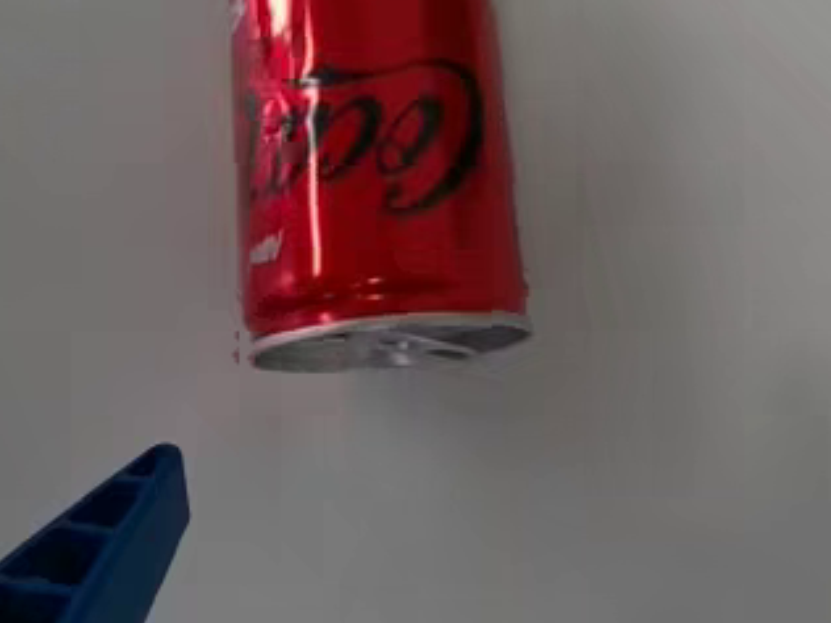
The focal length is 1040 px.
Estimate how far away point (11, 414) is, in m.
0.208
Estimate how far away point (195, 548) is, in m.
0.203
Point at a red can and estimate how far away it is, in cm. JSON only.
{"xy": [374, 166], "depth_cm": 17.3}
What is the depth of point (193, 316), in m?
0.216
